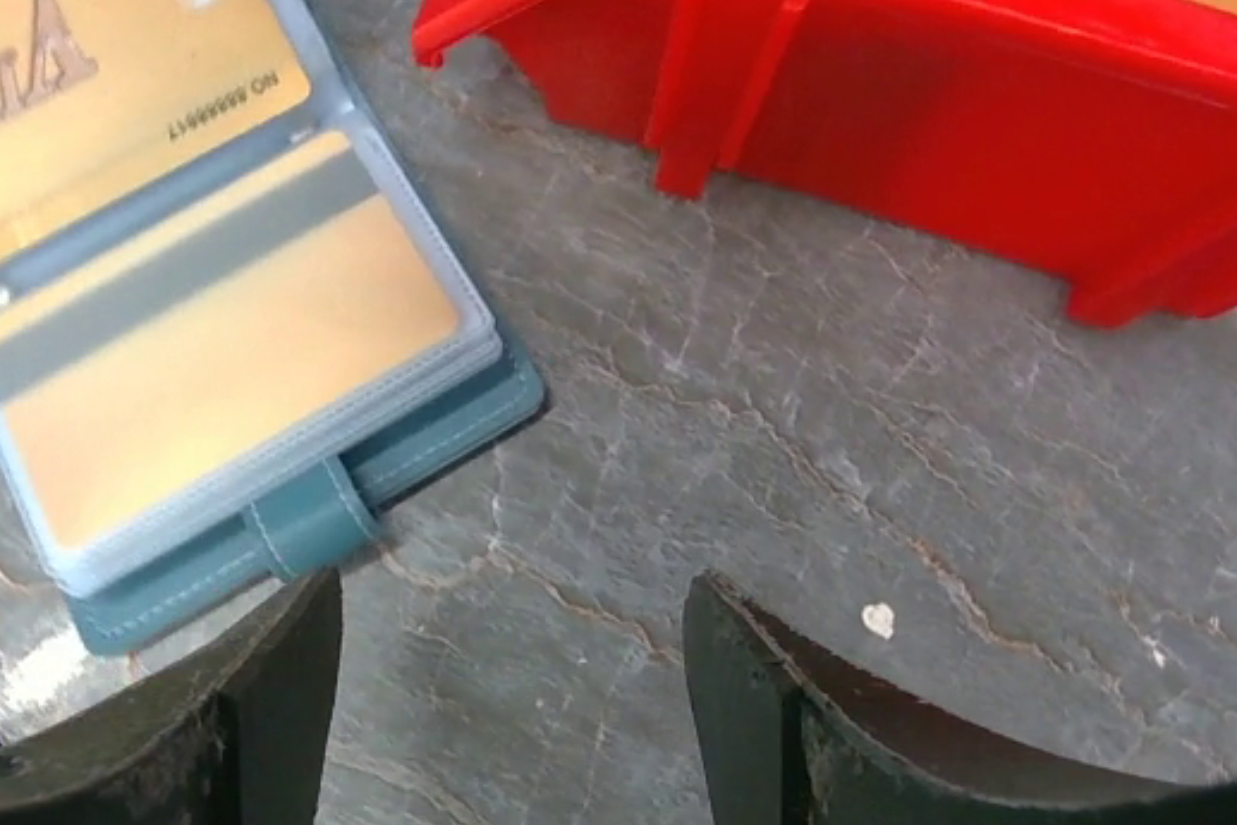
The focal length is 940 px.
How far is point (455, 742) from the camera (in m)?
0.185
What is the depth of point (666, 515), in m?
0.191
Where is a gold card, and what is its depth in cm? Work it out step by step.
Position in the image: (183, 347)
Endpoints: (15, 445), (402, 230)
Span in pixels = sqrt((402 - 15)^2 + (445 - 230)^2) = 443 px
Real span: about 8.5 cm
Depth = focal length * real span / span in pixels = 940 * 8.5 / 443 = 18.0 cm
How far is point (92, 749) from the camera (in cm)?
8.1
